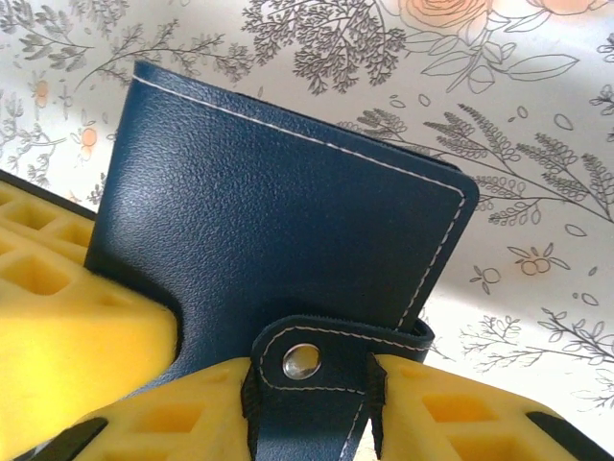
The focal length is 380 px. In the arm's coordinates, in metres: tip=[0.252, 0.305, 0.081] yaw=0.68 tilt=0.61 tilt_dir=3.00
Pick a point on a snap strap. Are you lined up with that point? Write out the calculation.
Snap strap: at (301, 361)
Going straight down, the gripper lands at: (314, 373)
Offset right in the image ≈ 0.001 m
Offset up in the image ≈ 0.006 m
Image right, in the arm's axes = (cos(yaw), sin(yaw)) = (cos(0.68), sin(0.68)) = (0.778, 0.629)
Image up, in the arm's axes = (-sin(yaw), cos(yaw)) = (-0.629, 0.778)
Move = offset right × image right + offset up × image up = 0.001 × (0.778, 0.629) + 0.006 × (-0.629, 0.778) = (-0.003, 0.005) m
Target = tip + move = (0.252, 0.305) + (-0.003, 0.005) = (0.249, 0.310) m
Distance to move = √((-0.003)² + 0.005²) = 0.006 m
Lined up (within 0.02 m)? 0.006 < 0.02, so yes
